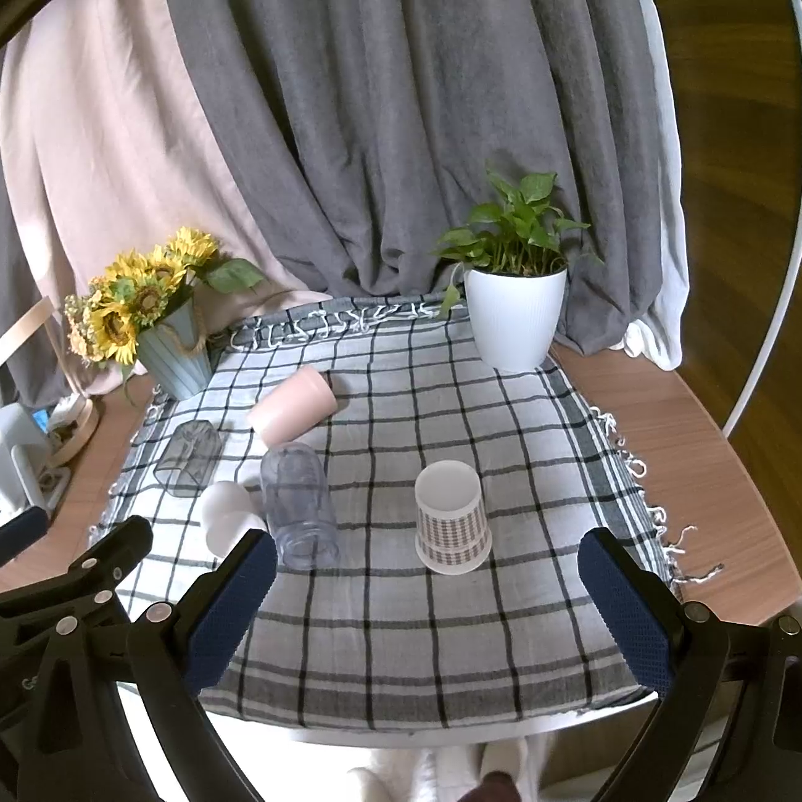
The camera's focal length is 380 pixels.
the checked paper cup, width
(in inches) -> Roughly 2.2 inches
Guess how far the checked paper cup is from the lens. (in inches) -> Roughly 11.2 inches
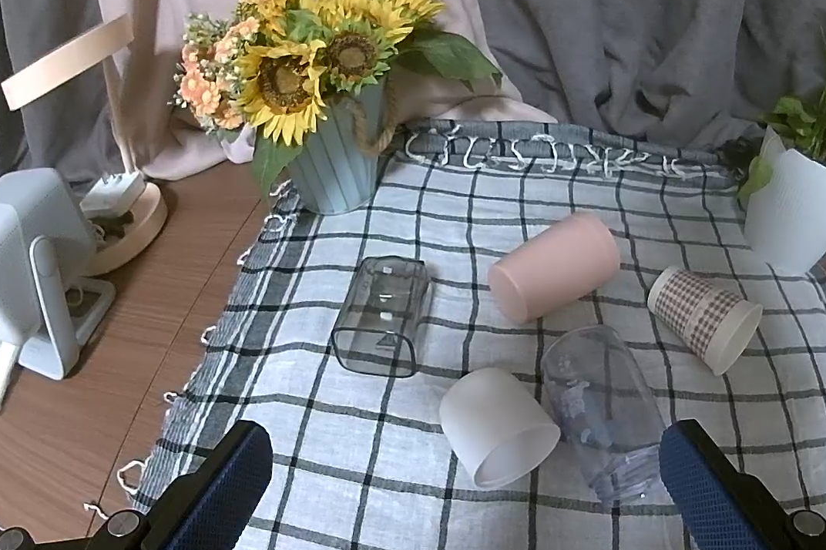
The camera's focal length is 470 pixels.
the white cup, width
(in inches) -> Roughly 2.5 inches
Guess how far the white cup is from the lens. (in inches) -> Roughly 11.4 inches
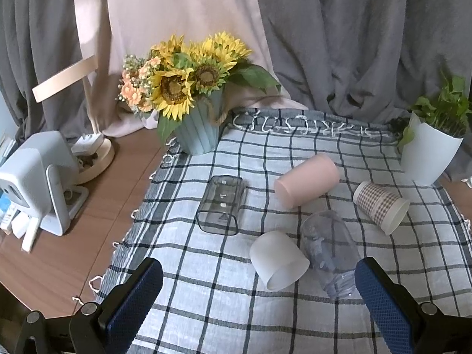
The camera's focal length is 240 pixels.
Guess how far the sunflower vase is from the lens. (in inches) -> Roughly 19.6 inches
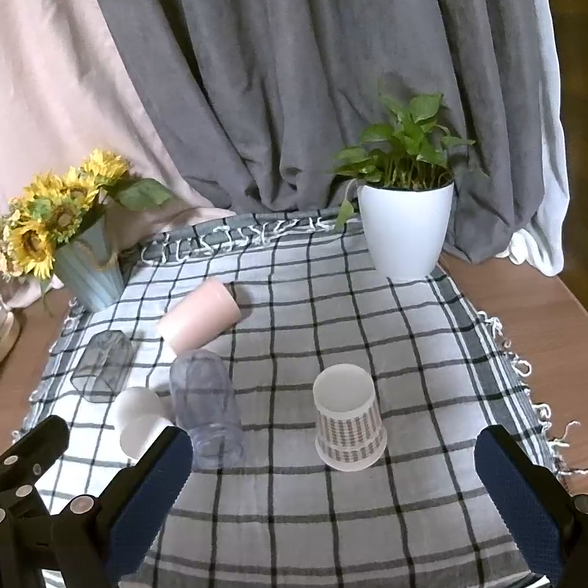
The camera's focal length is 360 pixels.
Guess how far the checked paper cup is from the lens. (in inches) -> Roughly 11.2 inches
